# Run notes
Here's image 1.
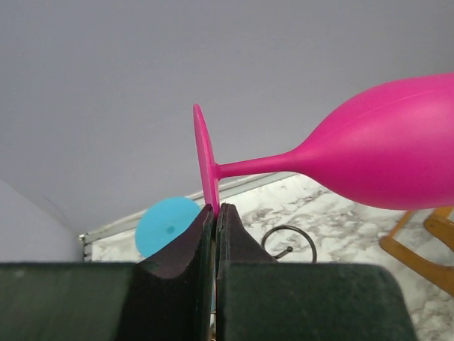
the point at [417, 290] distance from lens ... 20.6 inches
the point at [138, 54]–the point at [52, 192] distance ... 14.2 inches
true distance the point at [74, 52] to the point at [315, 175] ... 16.8 inches
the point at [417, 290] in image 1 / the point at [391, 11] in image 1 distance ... 20.0 inches
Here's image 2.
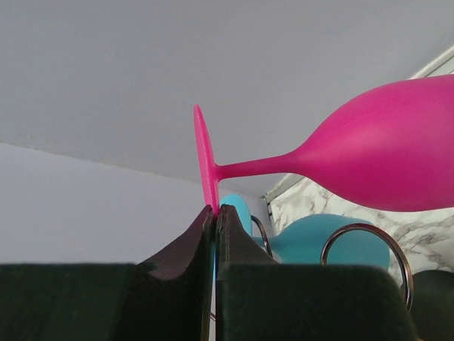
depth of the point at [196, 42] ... 16.5 inches
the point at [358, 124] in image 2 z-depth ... 5.9 inches
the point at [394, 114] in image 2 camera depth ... 5.7 inches
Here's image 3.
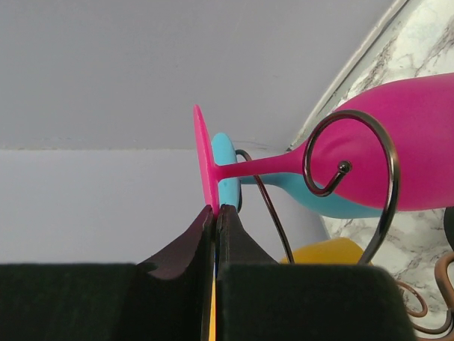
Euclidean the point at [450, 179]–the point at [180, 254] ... 5.6 inches
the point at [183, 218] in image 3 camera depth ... 22.2 inches
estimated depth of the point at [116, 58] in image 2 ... 16.7 inches
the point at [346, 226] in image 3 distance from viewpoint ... 21.7 inches
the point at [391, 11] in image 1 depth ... 20.4 inches
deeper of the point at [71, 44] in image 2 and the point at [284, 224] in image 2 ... the point at [284, 224] in image 2
